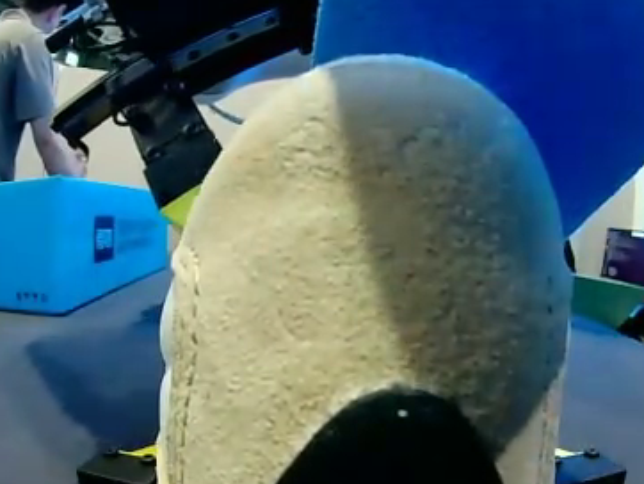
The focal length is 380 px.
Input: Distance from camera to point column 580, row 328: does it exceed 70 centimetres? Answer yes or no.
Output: no
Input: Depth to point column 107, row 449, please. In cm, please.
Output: Its depth is about 13.1 centimetres.
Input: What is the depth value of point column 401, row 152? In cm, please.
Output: 5.5 centimetres from the camera.
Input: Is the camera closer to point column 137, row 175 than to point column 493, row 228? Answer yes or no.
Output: no
